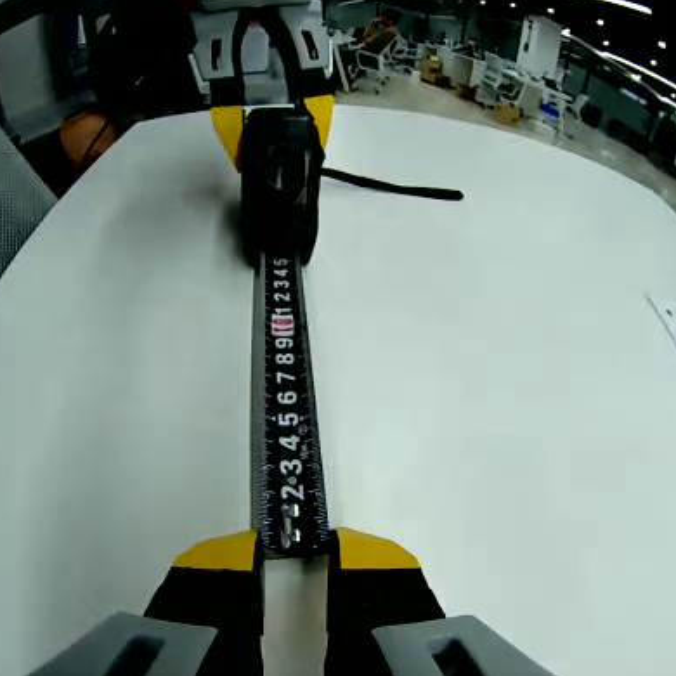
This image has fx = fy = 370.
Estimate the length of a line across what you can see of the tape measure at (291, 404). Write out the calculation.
Real size ≈ 2.5 cm
Edge pixels: (253, 409), (315, 402)
Size in the image = √((315 - 253)² + (409 - 402)²) = 62 px
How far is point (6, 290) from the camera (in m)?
0.212
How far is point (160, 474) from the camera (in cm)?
14.0
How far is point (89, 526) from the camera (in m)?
0.122
